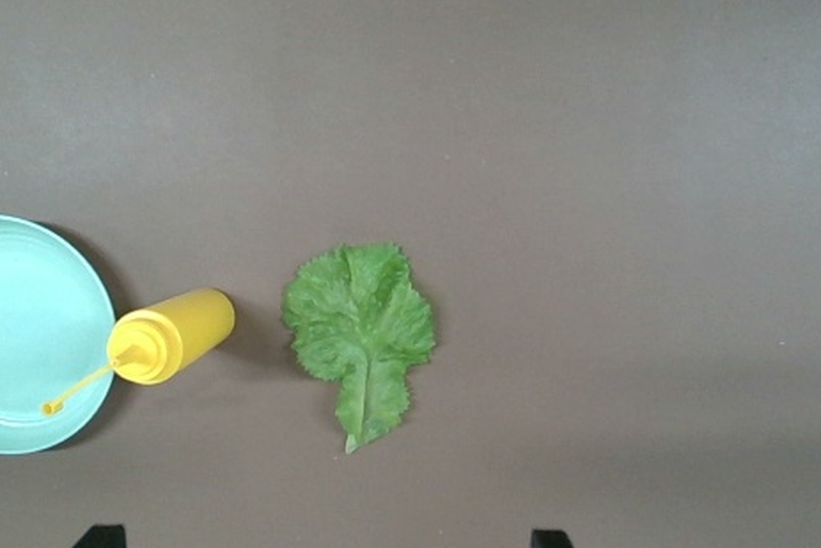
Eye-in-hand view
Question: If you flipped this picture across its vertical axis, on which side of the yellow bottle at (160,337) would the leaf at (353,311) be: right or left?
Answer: left

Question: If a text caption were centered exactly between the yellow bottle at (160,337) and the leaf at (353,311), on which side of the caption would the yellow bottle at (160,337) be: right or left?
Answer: left

